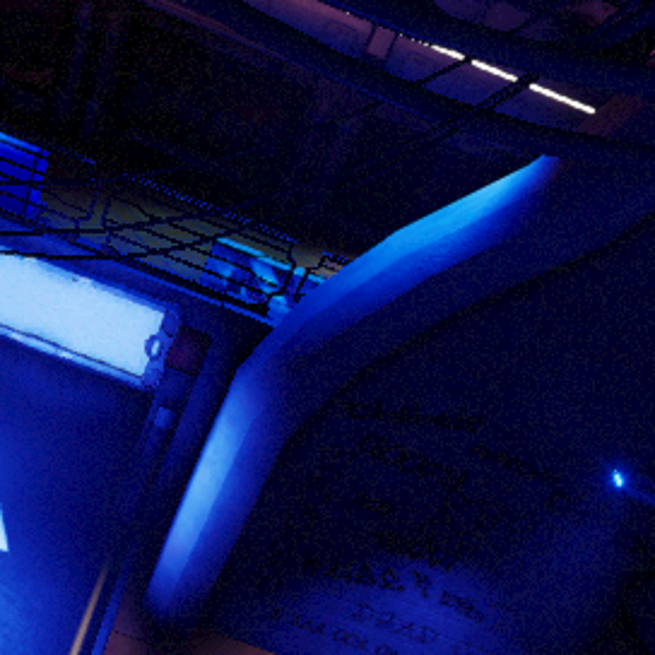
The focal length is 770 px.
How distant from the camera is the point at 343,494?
35.1 feet

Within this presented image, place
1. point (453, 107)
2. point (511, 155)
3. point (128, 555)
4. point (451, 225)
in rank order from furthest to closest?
point (511, 155), point (128, 555), point (451, 225), point (453, 107)

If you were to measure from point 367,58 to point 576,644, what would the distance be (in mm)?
10506

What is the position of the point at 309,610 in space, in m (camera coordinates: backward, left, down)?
(-11.65, 0.33, 4.38)

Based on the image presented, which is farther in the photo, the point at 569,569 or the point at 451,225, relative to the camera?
the point at 569,569

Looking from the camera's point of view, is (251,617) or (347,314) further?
(251,617)

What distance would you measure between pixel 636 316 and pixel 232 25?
249 inches

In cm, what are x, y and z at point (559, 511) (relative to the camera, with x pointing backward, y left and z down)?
(-1077, -303, 252)

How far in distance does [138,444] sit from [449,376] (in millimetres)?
5848

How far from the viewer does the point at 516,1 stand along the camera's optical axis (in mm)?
15590

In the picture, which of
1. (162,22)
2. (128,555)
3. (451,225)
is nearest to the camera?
(451,225)

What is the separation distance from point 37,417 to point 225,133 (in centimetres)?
731

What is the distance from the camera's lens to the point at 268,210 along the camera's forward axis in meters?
16.8

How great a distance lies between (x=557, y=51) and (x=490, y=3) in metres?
11.5

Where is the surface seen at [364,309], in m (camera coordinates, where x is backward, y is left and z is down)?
(-9.23, -0.37, -0.18)

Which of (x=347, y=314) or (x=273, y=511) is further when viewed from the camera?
(x=273, y=511)

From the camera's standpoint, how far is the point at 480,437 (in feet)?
33.7

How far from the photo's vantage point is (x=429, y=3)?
5.26 m

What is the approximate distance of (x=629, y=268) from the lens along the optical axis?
9.28 metres

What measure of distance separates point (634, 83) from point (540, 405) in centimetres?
558

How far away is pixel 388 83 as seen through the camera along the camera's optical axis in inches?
208

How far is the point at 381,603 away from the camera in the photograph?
37.9ft

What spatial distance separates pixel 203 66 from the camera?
631 inches
